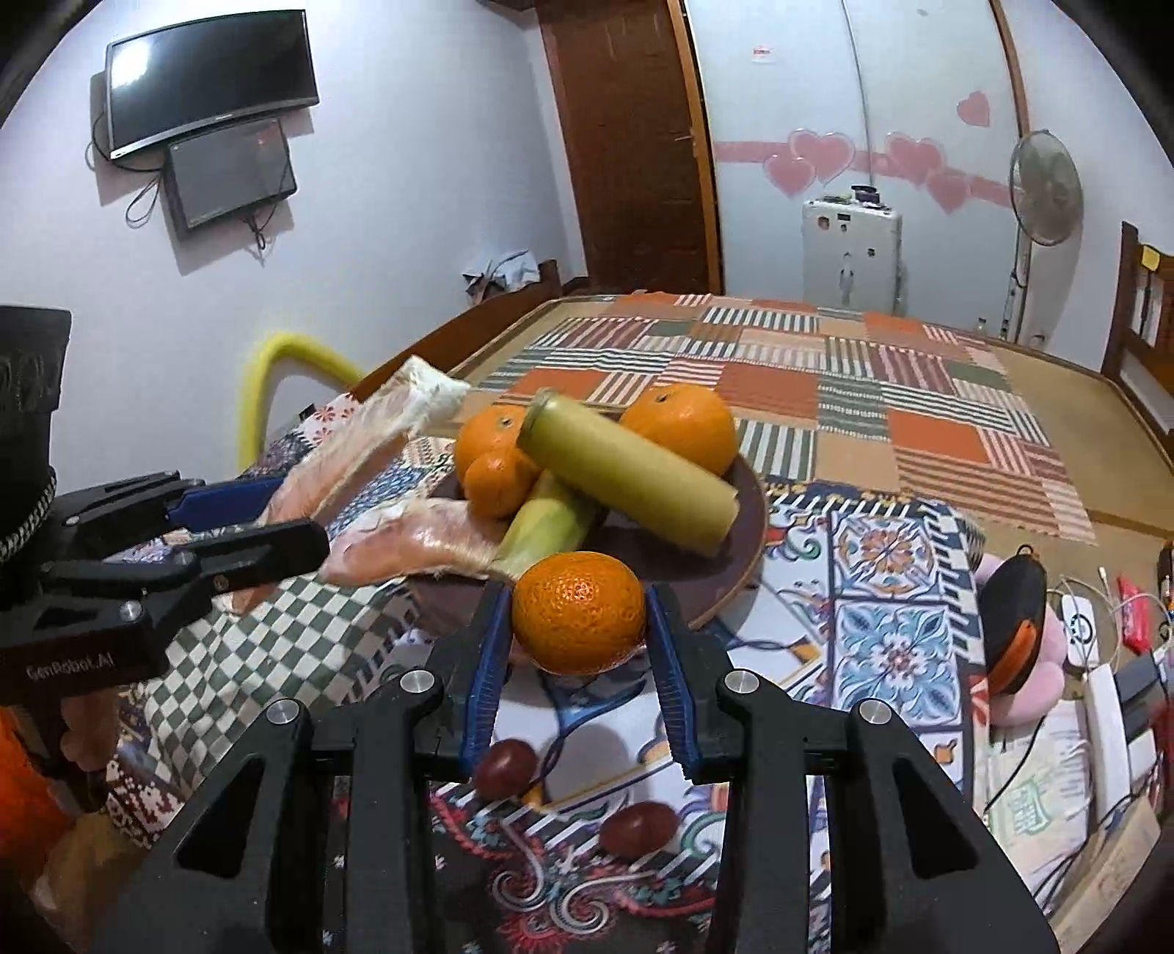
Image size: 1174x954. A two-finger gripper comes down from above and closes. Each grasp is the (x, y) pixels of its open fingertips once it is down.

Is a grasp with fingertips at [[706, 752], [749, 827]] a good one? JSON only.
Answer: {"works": false, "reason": "misses"}

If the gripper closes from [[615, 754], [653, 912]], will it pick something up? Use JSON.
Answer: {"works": true}

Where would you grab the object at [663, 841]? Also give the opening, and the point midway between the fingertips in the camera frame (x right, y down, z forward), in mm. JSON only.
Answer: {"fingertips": [[627, 782], [649, 881]], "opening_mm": 41, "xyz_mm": [22, 119, 123]}

